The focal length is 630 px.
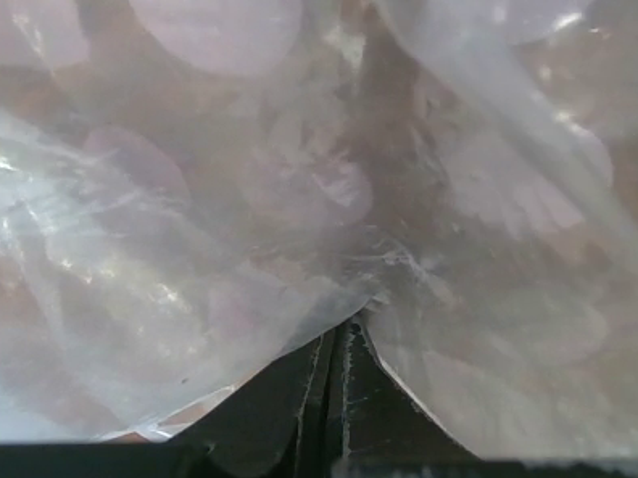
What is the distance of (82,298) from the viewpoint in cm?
15.4

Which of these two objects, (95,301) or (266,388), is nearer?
(266,388)

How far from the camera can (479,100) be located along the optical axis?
0.097 meters

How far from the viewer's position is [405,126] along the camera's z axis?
10.6cm

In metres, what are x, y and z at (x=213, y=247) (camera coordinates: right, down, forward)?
(-0.022, 0.002, 0.135)

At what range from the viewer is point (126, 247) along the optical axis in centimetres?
14.3

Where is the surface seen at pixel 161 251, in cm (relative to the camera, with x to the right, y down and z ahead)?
(-3.4, 0.3, 14.1)

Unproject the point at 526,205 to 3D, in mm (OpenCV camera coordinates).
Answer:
(36, -6, 107)

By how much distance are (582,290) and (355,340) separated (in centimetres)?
4.4

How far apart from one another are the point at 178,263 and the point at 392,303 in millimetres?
48

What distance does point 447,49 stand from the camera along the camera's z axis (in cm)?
9.4

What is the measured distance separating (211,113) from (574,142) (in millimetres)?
63

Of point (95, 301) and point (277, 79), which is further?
point (95, 301)

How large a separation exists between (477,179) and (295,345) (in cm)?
4.7

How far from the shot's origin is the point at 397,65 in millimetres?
99

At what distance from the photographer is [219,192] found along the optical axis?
0.126 m

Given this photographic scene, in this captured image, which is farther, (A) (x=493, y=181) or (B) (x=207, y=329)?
(B) (x=207, y=329)

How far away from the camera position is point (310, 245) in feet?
0.421

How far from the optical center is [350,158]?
0.369 ft

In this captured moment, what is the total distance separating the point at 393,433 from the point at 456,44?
5.7 cm

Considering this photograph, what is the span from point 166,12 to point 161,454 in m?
0.086
